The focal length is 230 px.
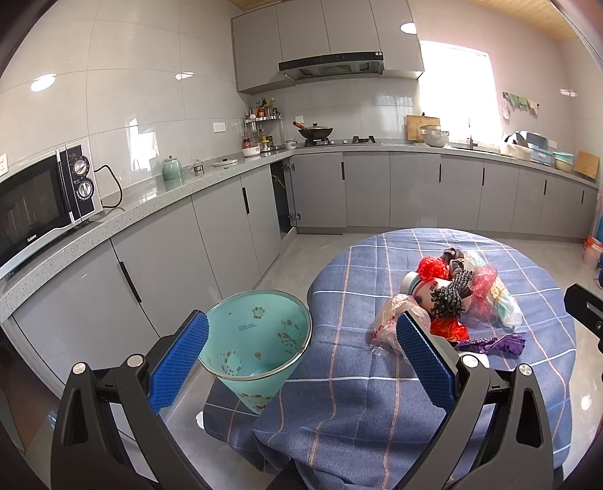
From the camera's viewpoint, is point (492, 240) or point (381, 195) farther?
point (381, 195)

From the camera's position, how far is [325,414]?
242 millimetres

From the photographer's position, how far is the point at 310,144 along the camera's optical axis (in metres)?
1.963

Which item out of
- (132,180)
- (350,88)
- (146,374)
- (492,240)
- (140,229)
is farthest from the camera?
(350,88)

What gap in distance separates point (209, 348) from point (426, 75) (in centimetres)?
269.2

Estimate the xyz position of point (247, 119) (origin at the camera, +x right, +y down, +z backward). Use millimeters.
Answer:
(-550, -1293, -2052)

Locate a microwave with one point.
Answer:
(38, 204)

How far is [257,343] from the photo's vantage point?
52.0cm

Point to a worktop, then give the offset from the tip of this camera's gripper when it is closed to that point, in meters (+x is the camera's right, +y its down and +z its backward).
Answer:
(170,195), offset (-0.451, -0.214, -0.562)

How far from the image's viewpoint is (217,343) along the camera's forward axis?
0.437 metres

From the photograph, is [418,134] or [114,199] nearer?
[114,199]

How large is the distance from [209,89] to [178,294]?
5.612 ft

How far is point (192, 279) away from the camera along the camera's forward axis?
2.825 ft

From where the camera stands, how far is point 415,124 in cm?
182.6

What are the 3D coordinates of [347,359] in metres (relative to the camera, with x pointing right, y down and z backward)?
(0.061, 0.149, -0.284)

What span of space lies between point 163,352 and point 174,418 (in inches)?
40.25

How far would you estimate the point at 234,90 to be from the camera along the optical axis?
6.059ft

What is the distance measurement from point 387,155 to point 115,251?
1.816 meters

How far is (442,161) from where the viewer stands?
1.523 meters

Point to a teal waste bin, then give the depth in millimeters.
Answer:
(256, 339), 515 millimeters
